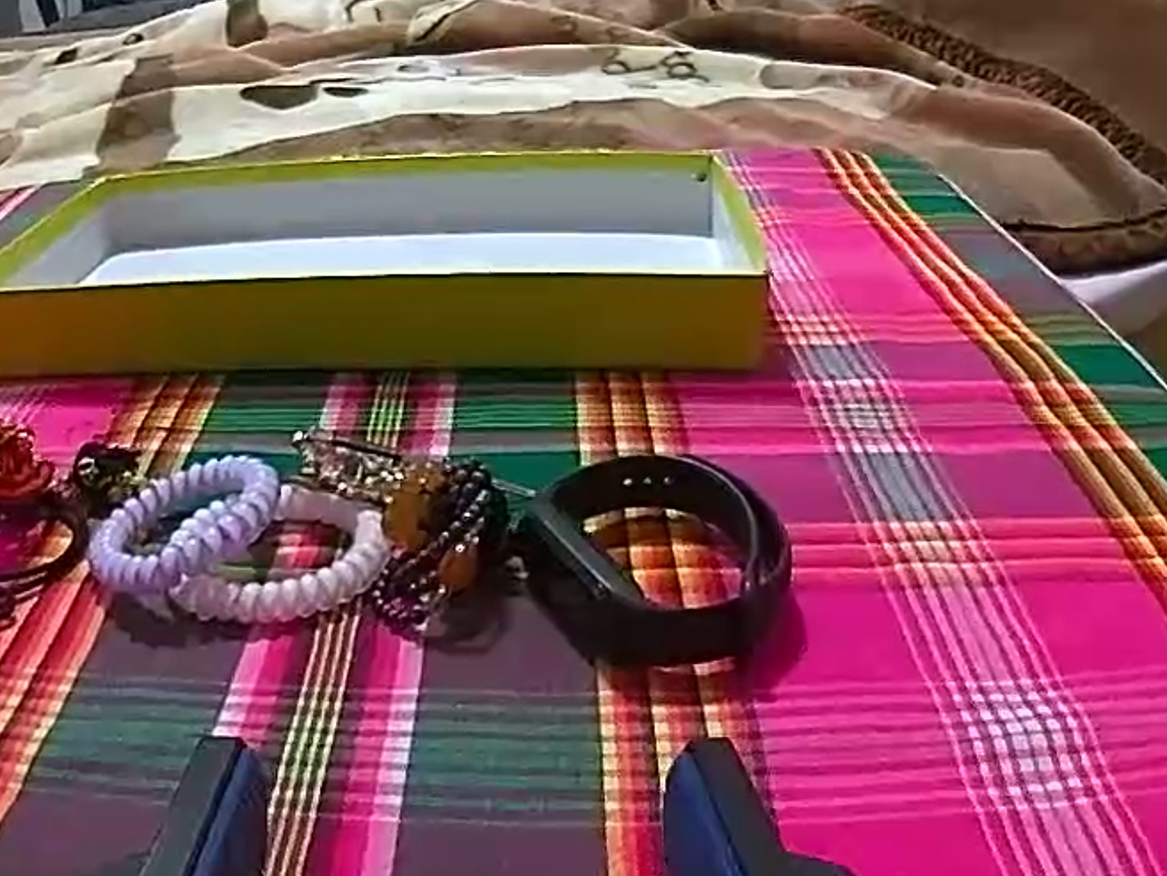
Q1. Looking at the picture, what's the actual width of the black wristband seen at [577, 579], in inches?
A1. I'd put it at 2.3 in.

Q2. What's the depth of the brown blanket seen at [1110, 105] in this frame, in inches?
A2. Roughly 31.4 in from the viewpoint.

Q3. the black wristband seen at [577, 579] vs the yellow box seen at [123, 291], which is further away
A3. The yellow box is further away.

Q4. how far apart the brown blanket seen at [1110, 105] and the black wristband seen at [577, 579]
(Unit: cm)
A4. I'd say 86.9 cm.

